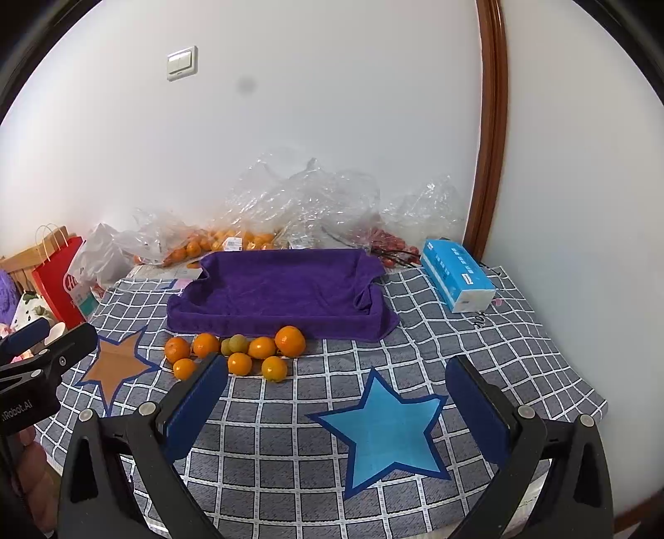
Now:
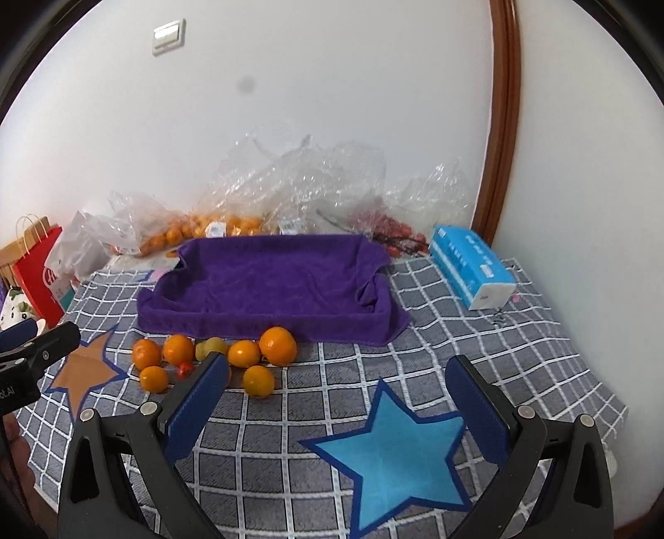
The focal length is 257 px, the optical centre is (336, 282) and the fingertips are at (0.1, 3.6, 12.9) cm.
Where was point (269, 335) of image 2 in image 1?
[283, 333]
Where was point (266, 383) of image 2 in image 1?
[281, 370]
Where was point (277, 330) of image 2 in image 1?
[289, 328]
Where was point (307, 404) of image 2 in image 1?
[312, 387]
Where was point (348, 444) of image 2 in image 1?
[345, 417]
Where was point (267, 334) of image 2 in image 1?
[282, 332]
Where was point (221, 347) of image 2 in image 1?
[243, 343]
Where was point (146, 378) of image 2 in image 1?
[179, 369]
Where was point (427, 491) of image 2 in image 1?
[409, 458]
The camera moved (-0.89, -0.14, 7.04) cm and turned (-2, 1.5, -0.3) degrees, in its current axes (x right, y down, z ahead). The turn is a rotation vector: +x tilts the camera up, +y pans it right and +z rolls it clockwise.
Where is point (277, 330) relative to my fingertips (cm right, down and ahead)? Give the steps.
Match in image 1: (289, 328)
Lens distortion: small
Without the rotation = (289, 328) rotated by (2, -1.5, 0.3) degrees = (282, 319)
Shift in y = 319 - 330 = -11 px
Pixels from centre = 319 - 282 = 37 px
Depth = (focal length * move down - pixels from centre * move ahead) / shift = (257 * (-0.14) - 37 * 7.04) / (-11) = (-35.98 - 260.48) / (-11) = -296.46 / (-11) = 27.0 cm
Right of the camera ≈ -6.5 cm
Down from the camera ≈ 5.2 cm
From the fingertips = (right, down, depth) - fingertips = (-6.5, 5.2, 27.0) - (0.1, 3.6, 12.9) = (-6.6, 1.6, 14.1) cm
Between the fingers? no
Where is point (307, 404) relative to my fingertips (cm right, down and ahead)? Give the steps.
Match in image 1: (312, 387)
Lens distortion: too large to triangulate
Estimated depth ≈ 23.5 cm
Right of the camera ≈ -3.0 cm
Down from the camera ≈ 12.3 cm
From the fingertips = (right, down, depth) - fingertips = (-3.0, 12.3, 23.5) - (0.1, 3.6, 12.9) = (-3.1, 8.7, 10.6) cm
Between the fingers? no
